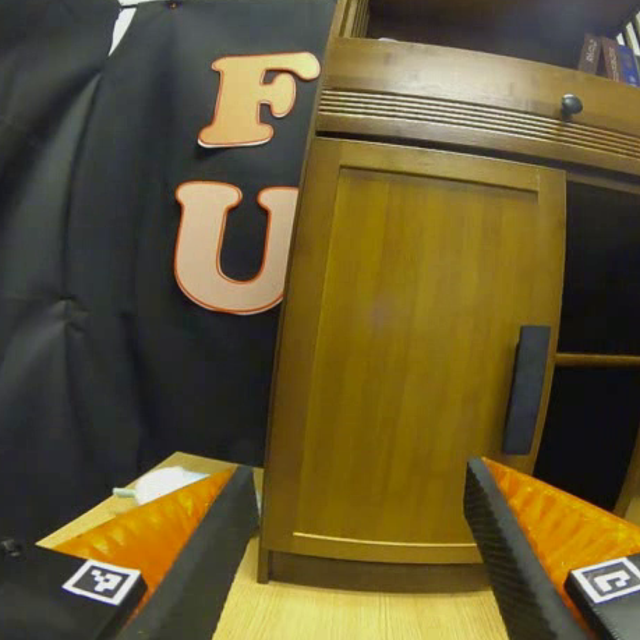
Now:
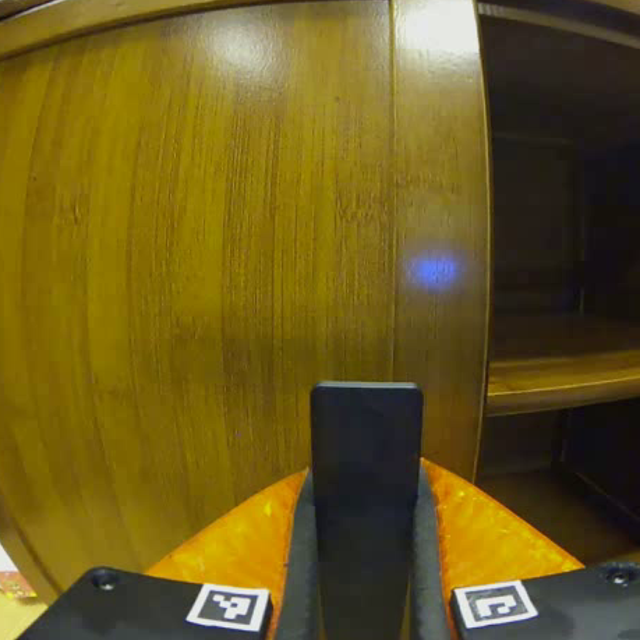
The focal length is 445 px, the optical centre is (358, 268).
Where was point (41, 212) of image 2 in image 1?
[373, 254]
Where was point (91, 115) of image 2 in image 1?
[404, 211]
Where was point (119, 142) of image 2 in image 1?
[422, 229]
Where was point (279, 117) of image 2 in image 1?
[497, 230]
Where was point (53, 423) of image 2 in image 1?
[361, 360]
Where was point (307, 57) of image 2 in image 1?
[508, 205]
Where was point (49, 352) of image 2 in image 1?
[370, 322]
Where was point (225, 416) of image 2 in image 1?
[463, 351]
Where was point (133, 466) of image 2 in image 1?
[407, 379]
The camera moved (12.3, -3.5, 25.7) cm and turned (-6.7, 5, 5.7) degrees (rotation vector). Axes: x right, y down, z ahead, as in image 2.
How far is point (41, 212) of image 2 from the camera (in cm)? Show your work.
Match in image 1: (373, 254)
Lens distortion: too large to triangulate
Depth by eye ≈ 17.0 cm
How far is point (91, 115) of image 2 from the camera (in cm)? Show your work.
Match in image 1: (404, 211)
Lens distortion: too large to triangulate
Depth by eye ≈ 16.9 cm
